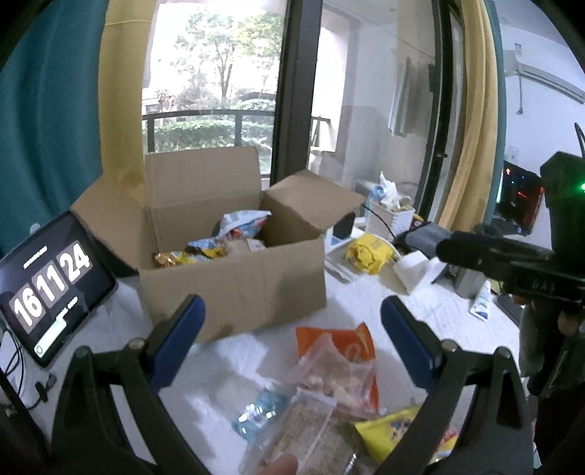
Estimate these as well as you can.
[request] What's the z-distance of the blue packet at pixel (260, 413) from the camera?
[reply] Close to 0.202 metres.
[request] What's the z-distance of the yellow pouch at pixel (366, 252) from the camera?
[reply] Close to 0.422 metres.
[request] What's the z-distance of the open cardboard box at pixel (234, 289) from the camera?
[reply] Close to 0.268 metres.
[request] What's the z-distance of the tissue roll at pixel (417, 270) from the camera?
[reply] Close to 0.377 metres.
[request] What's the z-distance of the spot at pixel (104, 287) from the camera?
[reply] Close to 0.293 metres.
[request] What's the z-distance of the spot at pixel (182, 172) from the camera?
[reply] Close to 0.416 metres.
